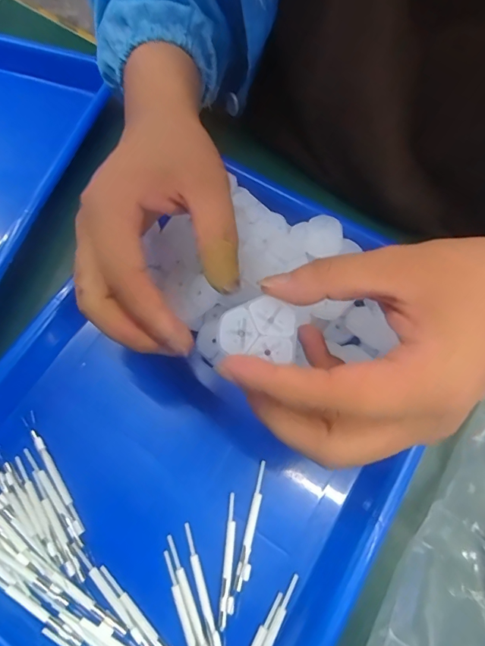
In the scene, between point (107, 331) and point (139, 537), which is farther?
point (139, 537)

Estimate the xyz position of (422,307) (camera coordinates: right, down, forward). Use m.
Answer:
(0.075, -0.007, 0.185)

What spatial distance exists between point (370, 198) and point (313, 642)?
282 millimetres

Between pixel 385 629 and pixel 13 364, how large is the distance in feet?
0.843

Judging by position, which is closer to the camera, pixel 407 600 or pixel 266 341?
pixel 266 341

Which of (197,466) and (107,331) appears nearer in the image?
(107,331)

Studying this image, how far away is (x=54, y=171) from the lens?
0.323 m

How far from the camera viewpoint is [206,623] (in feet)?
0.817

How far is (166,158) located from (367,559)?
242 millimetres

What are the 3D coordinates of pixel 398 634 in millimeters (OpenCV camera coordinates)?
(74, 150, 223)

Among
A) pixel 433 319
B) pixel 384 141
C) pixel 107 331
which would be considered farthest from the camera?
pixel 384 141

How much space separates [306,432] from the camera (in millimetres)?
191

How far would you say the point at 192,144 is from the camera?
239 millimetres

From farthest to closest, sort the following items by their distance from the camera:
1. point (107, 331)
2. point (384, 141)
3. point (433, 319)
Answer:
point (384, 141) > point (107, 331) > point (433, 319)

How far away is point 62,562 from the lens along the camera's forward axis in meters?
0.253

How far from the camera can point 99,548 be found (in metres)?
0.260

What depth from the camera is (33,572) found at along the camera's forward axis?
0.251 meters

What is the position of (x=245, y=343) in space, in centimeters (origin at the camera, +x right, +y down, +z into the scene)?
(0.1, 0.9, 20.0)

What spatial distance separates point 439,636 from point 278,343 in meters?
0.163

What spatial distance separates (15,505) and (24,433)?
0.043 metres

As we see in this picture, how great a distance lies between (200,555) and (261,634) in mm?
51

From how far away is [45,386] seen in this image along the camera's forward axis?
29.0 centimetres

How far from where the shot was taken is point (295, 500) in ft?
0.906
